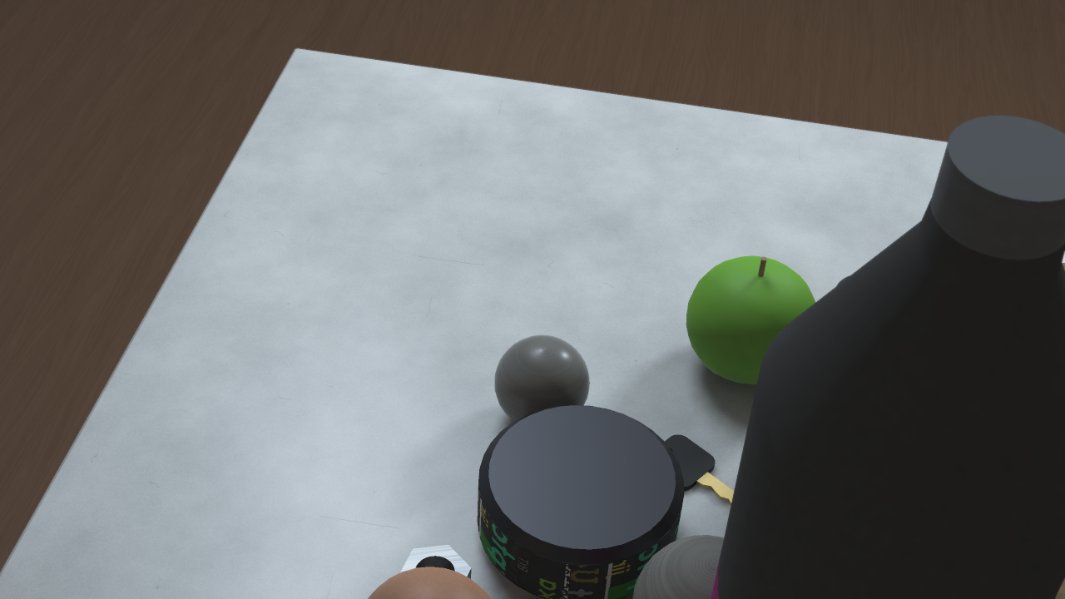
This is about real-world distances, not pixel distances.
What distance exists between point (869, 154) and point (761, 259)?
0.20m

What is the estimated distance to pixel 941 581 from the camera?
340 millimetres

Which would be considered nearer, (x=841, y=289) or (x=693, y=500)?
(x=841, y=289)

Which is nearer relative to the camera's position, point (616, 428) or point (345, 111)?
point (616, 428)

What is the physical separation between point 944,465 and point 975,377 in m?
0.02

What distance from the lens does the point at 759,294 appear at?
658 mm

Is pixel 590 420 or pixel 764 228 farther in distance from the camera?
pixel 764 228

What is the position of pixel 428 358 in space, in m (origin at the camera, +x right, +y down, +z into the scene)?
(-0.050, 0.028, 0.696)

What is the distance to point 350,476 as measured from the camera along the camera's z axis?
0.64 m

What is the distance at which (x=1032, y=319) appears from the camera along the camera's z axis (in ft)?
1.05

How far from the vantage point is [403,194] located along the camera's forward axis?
2.579 ft

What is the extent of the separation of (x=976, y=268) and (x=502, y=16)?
1.78 m

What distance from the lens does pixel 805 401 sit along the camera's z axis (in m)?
0.35

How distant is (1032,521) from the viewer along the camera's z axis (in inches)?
13.09

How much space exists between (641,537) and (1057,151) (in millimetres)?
303

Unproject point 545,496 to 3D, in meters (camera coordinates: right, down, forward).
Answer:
(0.005, 0.080, 0.592)

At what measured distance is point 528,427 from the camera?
0.62 meters

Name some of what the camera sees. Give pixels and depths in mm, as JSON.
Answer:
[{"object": "can", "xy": [577, 502], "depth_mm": 591}]
